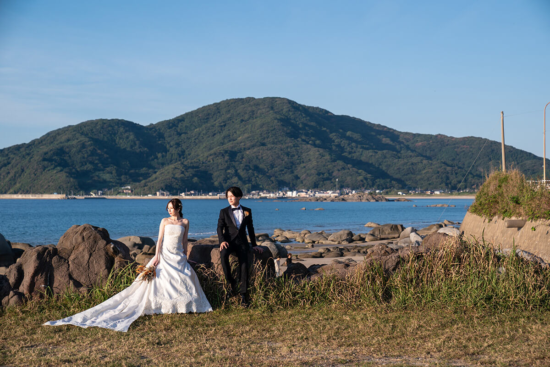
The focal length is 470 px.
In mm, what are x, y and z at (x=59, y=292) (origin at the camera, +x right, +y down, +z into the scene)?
(-3924, 1985, 8547)

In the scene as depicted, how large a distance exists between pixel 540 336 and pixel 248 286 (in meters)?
4.64

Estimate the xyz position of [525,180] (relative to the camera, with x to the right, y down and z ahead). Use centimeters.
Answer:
(897, -9, 1678)

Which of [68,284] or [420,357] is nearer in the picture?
[420,357]

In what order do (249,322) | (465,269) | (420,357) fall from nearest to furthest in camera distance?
(420,357) → (249,322) → (465,269)

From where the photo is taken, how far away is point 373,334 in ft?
22.0

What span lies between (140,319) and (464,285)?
5618mm

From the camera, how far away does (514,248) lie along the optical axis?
9031 mm

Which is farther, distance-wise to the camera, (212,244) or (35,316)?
(212,244)

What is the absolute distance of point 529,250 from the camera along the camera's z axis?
581 inches

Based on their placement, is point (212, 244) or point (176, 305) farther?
point (212, 244)

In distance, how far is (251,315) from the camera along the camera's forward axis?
25.7 feet

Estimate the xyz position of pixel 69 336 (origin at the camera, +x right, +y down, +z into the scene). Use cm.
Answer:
(-295, 219, 675)

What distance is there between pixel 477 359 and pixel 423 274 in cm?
335

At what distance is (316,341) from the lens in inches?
253

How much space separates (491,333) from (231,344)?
3.68 metres

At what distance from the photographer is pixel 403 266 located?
9.09m

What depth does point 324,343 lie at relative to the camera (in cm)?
635

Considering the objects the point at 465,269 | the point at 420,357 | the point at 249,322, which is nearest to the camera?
the point at 420,357

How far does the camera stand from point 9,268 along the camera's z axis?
29.3 feet

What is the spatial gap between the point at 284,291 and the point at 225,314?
4.15ft

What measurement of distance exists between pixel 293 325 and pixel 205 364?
208cm

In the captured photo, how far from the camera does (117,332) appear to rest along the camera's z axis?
6863 millimetres
